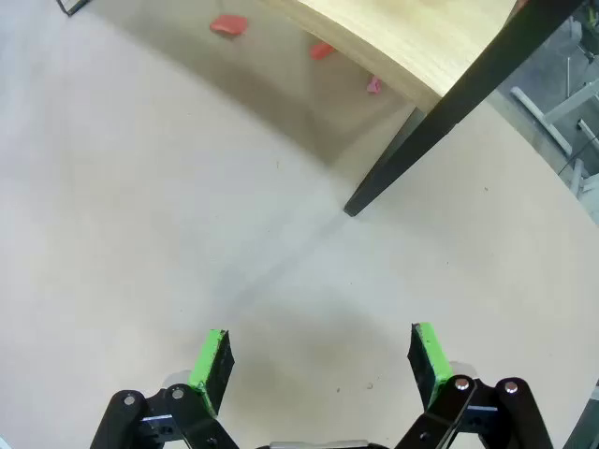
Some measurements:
Camera distance of the point at <318, 275> in m?
approx. 0.26 metres
Need the farther of the point at <526, 217> and the point at <85, 341> from the camera.
the point at <526, 217>
Is the point at <559, 99> less than 0.75 metres out from the lens?
nope
does the point at <170, 138> sit further than 0.61 metres away from the lens
nope
